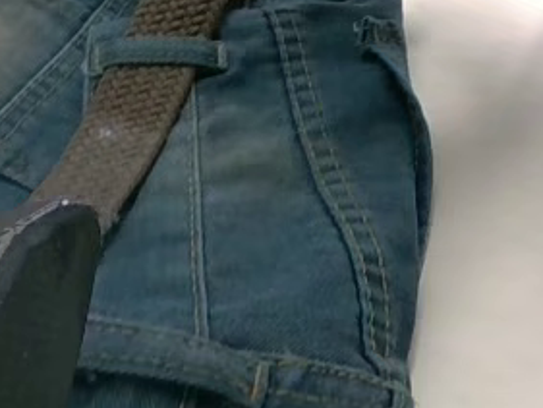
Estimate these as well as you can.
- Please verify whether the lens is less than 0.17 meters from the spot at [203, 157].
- no
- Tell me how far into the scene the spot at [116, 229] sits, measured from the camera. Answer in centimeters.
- approx. 26.8 centimeters
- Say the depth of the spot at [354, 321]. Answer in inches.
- approx. 9.4 inches
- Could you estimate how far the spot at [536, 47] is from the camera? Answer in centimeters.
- approx. 37.0 centimeters
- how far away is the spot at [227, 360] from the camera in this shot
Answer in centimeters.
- approx. 22.8 centimeters
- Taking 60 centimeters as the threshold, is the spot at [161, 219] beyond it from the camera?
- no
